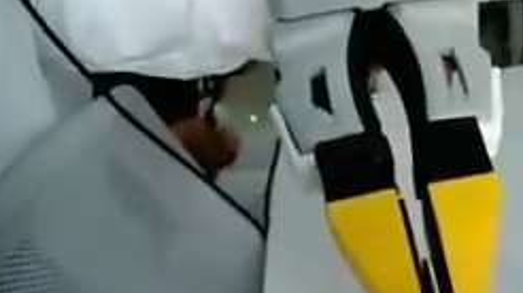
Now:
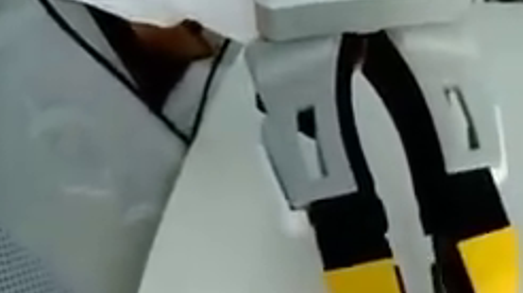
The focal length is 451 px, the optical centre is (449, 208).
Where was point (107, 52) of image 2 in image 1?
[177, 147]
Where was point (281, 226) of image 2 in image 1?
hidden
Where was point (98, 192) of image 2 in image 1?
[198, 278]
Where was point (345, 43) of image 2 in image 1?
moved
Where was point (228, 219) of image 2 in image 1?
[332, 285]
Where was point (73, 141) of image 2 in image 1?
[166, 233]
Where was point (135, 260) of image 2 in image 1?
out of view
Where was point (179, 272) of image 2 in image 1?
out of view
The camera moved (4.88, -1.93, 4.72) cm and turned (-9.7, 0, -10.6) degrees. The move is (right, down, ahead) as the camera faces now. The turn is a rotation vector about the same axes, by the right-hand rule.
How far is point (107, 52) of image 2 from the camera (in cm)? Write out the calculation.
In image 1: (177, 147)
Lens distortion: too large to triangulate
Depth by eye ≈ 22.7 cm
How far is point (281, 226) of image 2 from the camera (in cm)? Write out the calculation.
In image 1: hidden, so can't triangulate
Depth by eye ≈ 23.9 cm
